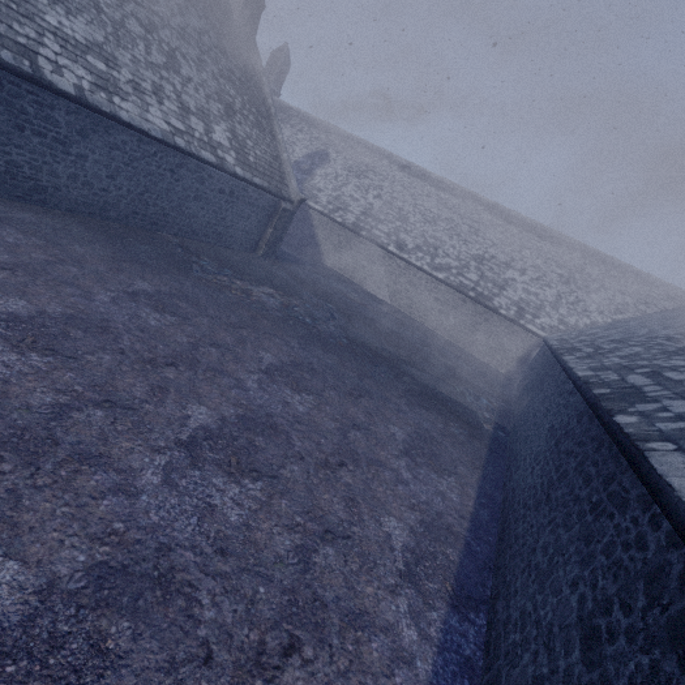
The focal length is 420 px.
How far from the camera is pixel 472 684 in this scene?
14.4 feet

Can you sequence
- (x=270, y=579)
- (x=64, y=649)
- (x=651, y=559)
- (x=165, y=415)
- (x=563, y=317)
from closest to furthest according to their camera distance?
(x=64, y=649) < (x=651, y=559) < (x=270, y=579) < (x=165, y=415) < (x=563, y=317)

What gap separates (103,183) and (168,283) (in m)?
4.16

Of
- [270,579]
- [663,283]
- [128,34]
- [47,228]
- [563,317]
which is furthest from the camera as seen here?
[663,283]

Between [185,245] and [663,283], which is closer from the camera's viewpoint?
[185,245]

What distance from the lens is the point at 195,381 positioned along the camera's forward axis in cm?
686

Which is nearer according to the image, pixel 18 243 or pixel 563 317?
pixel 18 243

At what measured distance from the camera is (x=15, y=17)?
881 cm

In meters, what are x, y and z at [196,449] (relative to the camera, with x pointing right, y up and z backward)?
(-1.94, -1.42, -5.39)

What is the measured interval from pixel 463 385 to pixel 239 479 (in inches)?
511

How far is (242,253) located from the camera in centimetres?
1794

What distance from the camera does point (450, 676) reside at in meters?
4.34

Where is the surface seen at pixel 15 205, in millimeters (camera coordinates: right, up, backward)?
(-7913, 3301, -9706)

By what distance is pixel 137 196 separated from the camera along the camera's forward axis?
503 inches

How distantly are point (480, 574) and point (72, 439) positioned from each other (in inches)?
229

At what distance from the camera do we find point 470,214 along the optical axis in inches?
1175

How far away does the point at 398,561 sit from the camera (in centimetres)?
551

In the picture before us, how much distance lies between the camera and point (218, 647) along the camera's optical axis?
3380 mm

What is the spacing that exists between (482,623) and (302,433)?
3644 millimetres

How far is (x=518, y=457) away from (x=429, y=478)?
3160mm

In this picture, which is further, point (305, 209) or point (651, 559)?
point (305, 209)

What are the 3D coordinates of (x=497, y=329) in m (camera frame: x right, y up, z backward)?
(8.95, 0.74, -24.84)

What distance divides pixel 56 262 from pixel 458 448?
32.2ft
